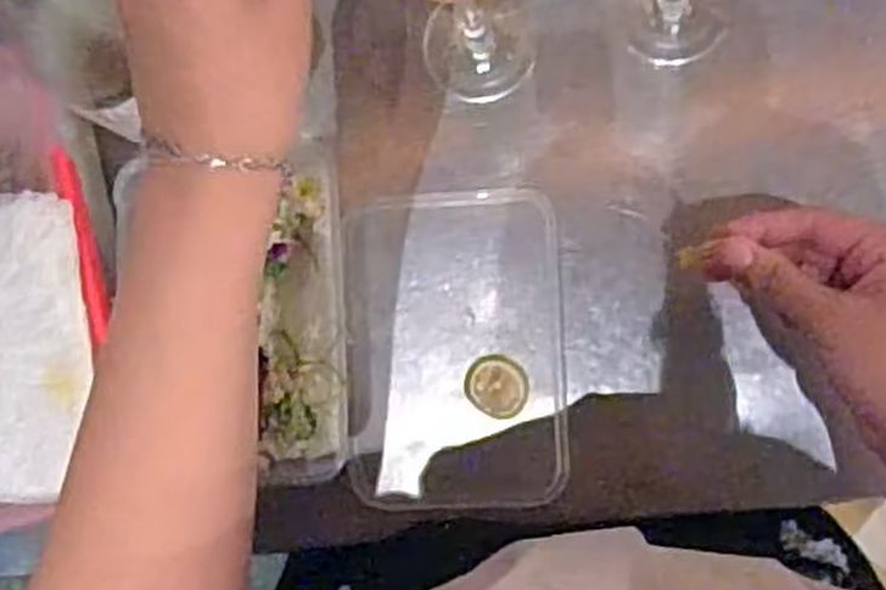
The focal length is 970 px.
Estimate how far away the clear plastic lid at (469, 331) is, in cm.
55.1
